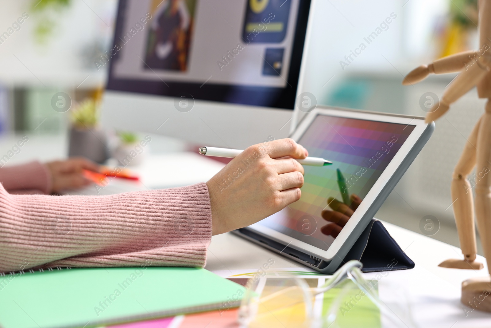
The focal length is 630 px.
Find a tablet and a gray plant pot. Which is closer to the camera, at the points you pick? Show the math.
Tablet: at (342, 182), depth ≈ 71.3 cm
Gray plant pot: at (89, 144), depth ≈ 128.5 cm
Compare the depths: 71.3 < 128.5
Answer: tablet
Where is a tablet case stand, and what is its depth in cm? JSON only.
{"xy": [378, 250], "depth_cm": 70.0}
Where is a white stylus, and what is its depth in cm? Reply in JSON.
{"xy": [237, 152], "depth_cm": 72.2}
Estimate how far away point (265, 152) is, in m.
0.701
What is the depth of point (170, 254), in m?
0.662
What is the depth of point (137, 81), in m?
1.149
